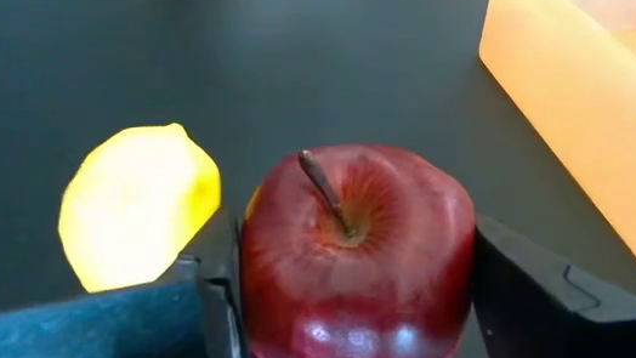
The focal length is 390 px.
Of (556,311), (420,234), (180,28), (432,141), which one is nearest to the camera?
(556,311)

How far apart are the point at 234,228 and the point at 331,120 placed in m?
0.131

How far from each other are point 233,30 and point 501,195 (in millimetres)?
199

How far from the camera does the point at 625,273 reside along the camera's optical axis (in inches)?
6.31

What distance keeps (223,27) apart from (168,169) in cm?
16.6

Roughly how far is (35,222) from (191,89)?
99 mm

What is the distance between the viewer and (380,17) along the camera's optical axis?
0.937 ft

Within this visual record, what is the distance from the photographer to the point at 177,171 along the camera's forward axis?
0.140 metres

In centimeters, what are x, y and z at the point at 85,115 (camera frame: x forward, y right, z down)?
(21.1, -12.0, -3.3)

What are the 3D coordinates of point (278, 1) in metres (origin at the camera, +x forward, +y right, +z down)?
(0.297, -0.030, -0.134)

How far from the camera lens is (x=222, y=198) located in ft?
0.585

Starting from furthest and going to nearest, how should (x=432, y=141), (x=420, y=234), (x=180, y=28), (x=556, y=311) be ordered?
(x=180, y=28) → (x=432, y=141) → (x=420, y=234) → (x=556, y=311)

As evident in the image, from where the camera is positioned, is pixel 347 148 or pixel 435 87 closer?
pixel 347 148

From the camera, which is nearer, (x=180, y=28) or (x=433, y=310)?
(x=433, y=310)

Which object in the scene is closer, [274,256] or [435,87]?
[274,256]

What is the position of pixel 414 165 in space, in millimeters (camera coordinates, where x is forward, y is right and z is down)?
(97, 24, -3)

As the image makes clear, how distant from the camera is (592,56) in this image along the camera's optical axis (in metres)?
0.161

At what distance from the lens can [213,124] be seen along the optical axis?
0.207 meters

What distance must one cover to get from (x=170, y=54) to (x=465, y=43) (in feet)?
0.638

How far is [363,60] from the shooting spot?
0.816 feet

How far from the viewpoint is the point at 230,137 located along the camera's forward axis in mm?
201

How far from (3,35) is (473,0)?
0.333m

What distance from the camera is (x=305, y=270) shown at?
8.2 cm
